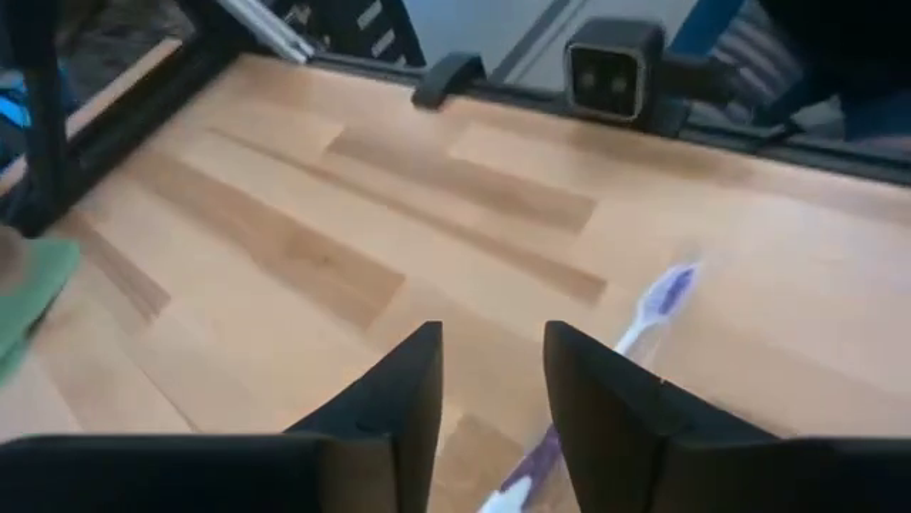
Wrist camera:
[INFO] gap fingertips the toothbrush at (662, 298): 120 millimeters
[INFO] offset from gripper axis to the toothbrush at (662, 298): right by 78 millimeters / down by 28 millimeters
